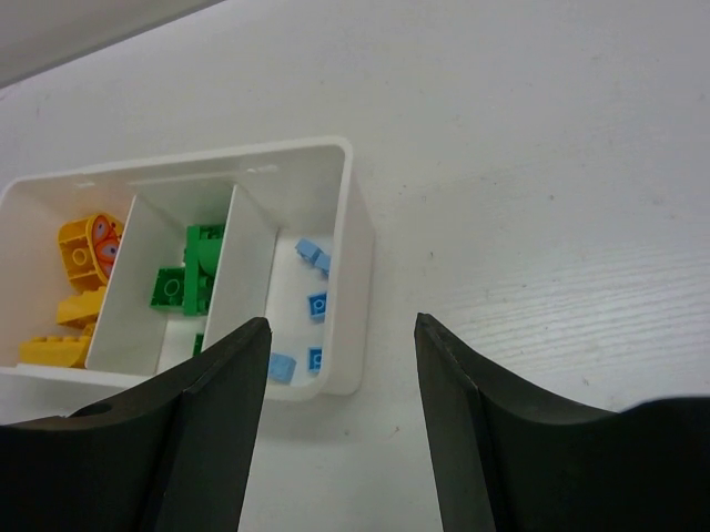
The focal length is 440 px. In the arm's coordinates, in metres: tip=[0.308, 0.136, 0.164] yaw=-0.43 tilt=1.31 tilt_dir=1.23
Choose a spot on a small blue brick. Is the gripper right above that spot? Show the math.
Small blue brick: at (282, 366)
Spot straight below the gripper: (423, 388)
Gap right in the picture ≈ -0.092 m
Gap up in the picture ≈ 0.017 m
Picture right, in the arm's axes = (cos(yaw), sin(yaw)) = (cos(-0.43), sin(-0.43)) = (0.909, -0.417)
Picture up, in the arm's axes = (-sin(yaw), cos(yaw)) = (0.417, 0.909)
Move = gap right × picture right + gap up × picture up = -0.092 × (0.909, -0.417) + 0.017 × (0.417, 0.909) = (-0.077, 0.054) m
New position = tip + move = (0.308, 0.136) + (-0.077, 0.054) = (0.231, 0.190) m
Length of the move = √((-0.077)² + 0.054²) = 0.094 m
Lined up (within 0.02 m)? 0.094 ≥ 0.02, so no
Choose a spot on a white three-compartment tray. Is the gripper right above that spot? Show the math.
White three-compartment tray: at (277, 193)
Spot straight below the gripper: (423, 388)
Gap right in the picture ≈ -0.079 m
Gap up in the picture ≈ 0.124 m
Picture right, in the arm's axes = (cos(yaw), sin(yaw)) = (cos(-0.43), sin(-0.43)) = (0.909, -0.417)
Picture up, in the arm's axes = (-sin(yaw), cos(yaw)) = (0.417, 0.909)
Move = gap right × picture right + gap up × picture up = -0.079 × (0.909, -0.417) + 0.124 × (0.417, 0.909) = (-0.020, 0.146) m
New position = tip + move = (0.308, 0.136) + (-0.020, 0.146) = (0.288, 0.282) m
Length of the move = √((-0.020)² + 0.146²) = 0.147 m
Lined up (within 0.02 m)? 0.147 ≥ 0.02, so no
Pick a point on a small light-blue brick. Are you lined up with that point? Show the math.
Small light-blue brick: at (306, 248)
Spot straight below the gripper: (423, 388)
Gap right in the picture ≈ -0.071 m
Gap up in the picture ≈ 0.096 m
Picture right, in the arm's axes = (cos(yaw), sin(yaw)) = (cos(-0.43), sin(-0.43)) = (0.909, -0.417)
Picture up, in the arm's axes = (-sin(yaw), cos(yaw)) = (0.417, 0.909)
Move = gap right × picture right + gap up × picture up = -0.071 × (0.909, -0.417) + 0.096 × (0.417, 0.909) = (-0.025, 0.117) m
New position = tip + move = (0.308, 0.136) + (-0.025, 0.117) = (0.283, 0.253) m
Length of the move = √((-0.025)² + 0.117²) = 0.120 m
Lined up (within 0.02 m)? 0.120 ≥ 0.02, so no
